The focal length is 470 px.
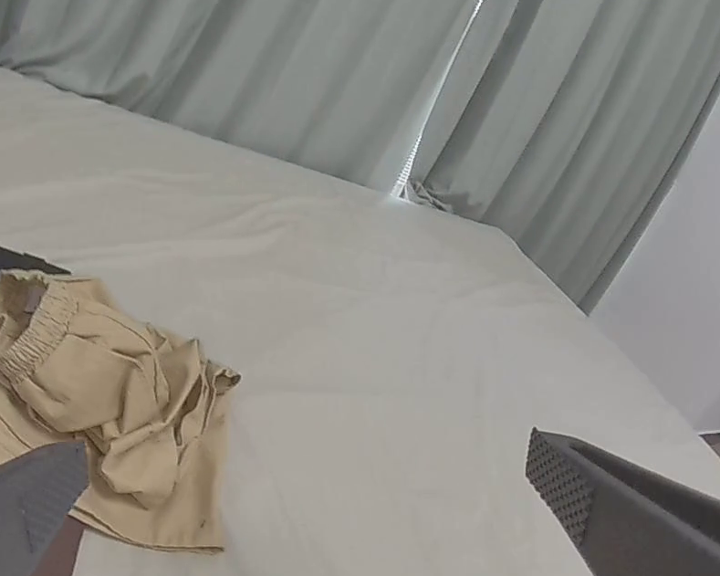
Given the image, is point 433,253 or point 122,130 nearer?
point 122,130

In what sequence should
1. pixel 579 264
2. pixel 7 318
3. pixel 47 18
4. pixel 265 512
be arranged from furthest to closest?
pixel 579 264 → pixel 47 18 → pixel 265 512 → pixel 7 318

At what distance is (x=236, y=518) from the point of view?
442 millimetres

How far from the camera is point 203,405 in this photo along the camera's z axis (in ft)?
1.546

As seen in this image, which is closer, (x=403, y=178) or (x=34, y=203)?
(x=34, y=203)

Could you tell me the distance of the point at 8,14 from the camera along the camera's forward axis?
91.3cm

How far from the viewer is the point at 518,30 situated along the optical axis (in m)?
1.412

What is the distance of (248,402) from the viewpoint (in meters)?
0.572

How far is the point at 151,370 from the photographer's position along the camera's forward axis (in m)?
0.396

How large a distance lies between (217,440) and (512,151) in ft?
5.120

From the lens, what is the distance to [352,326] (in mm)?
820

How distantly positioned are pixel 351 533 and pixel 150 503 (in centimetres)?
21.6

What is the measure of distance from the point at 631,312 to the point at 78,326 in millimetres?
2409

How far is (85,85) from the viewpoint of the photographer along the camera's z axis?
109.8cm

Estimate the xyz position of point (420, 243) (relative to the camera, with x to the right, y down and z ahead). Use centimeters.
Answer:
(17.1, -12.3, 133.6)

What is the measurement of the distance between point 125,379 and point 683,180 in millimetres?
2442

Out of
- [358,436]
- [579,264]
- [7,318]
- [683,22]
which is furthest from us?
[579,264]

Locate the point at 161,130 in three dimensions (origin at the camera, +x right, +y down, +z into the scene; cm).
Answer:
(-53.9, -42.4, 117.0)

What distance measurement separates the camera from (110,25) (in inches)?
40.96

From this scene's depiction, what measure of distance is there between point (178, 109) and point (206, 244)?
0.676 m

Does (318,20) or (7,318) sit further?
(318,20)

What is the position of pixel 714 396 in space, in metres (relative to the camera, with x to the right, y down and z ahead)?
(1.543, 0.515, 1.837)

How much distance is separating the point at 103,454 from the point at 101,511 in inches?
2.02
